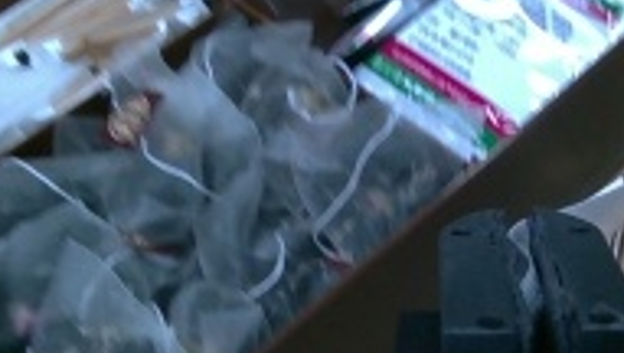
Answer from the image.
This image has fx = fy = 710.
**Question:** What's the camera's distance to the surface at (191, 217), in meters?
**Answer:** roughly 0.207 m

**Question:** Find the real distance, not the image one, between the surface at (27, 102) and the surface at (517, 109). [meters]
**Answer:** roughly 0.157 m

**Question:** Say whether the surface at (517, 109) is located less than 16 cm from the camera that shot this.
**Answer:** no

